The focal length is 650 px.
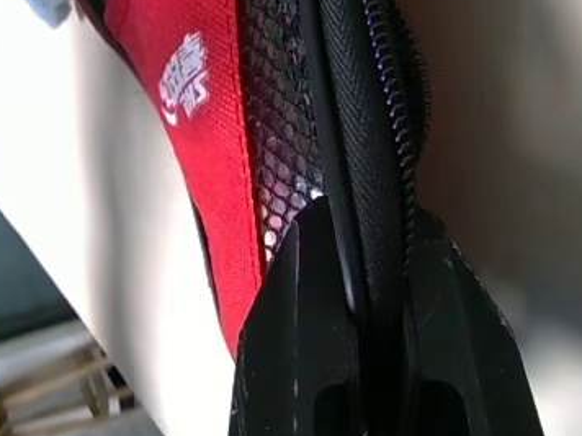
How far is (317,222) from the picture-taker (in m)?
0.109

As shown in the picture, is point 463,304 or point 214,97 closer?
point 463,304

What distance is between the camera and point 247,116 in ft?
0.434

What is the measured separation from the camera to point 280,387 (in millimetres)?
81

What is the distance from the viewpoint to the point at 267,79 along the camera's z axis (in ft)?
0.406

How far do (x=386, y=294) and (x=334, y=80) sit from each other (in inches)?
1.25

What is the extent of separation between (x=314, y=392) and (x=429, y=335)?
0.019m

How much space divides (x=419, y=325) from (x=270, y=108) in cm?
5.5

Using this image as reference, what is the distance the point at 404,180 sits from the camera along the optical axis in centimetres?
9.4

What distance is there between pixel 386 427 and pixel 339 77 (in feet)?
0.170

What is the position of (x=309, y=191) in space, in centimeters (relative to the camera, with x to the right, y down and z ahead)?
(0.4, -0.5, 12.1)

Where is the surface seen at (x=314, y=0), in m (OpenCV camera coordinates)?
(0.003, -0.032, 0.092)

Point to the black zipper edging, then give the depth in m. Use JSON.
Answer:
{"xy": [371, 51], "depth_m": 0.090}

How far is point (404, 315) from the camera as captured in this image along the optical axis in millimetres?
91

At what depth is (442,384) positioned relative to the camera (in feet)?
0.267

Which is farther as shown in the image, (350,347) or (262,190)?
(262,190)

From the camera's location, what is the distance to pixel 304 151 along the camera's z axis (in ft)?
0.391
